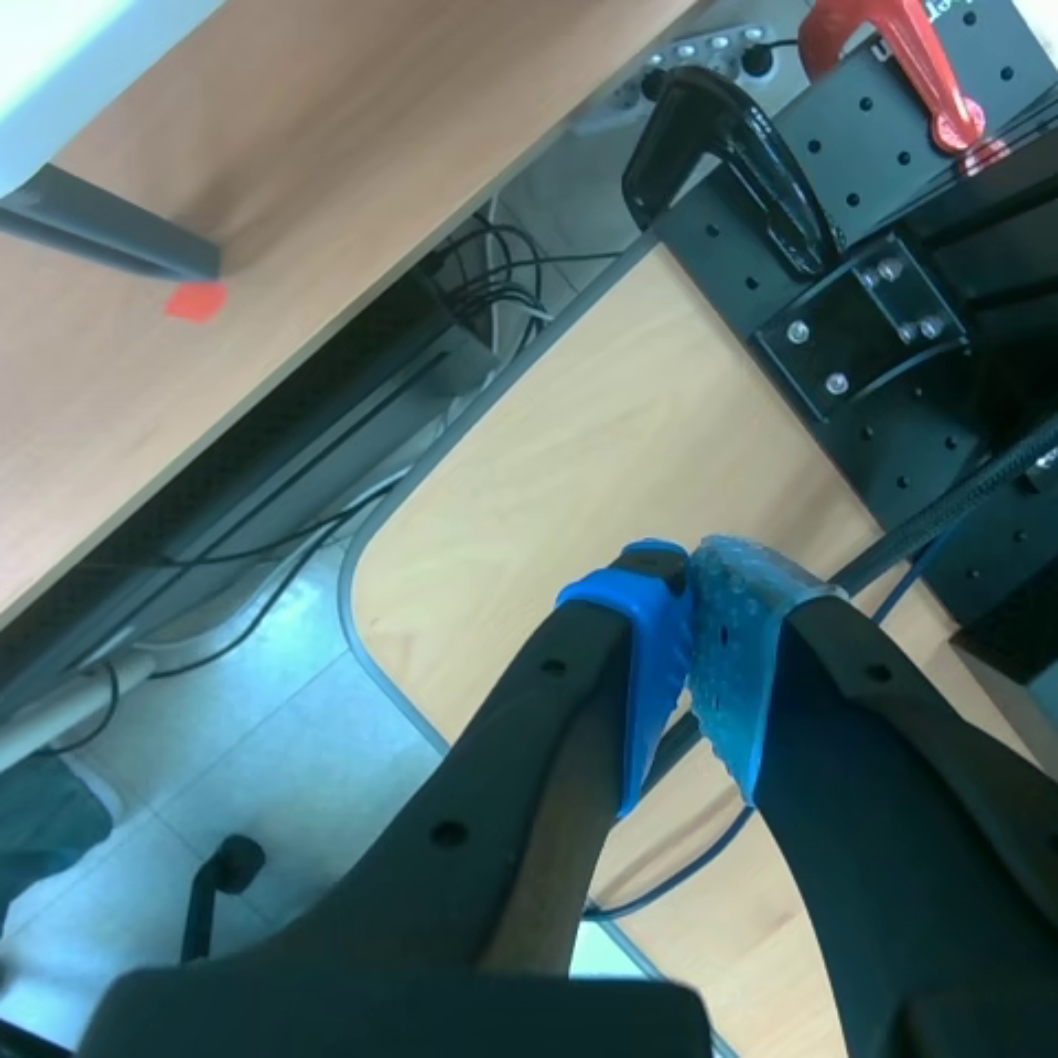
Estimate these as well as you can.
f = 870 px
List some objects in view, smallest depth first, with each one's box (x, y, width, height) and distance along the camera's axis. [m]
red clamp: [798, 0, 187, 154]; 0.380 m
black clamp handle: [622, 66, 222, 214]; 0.388 m

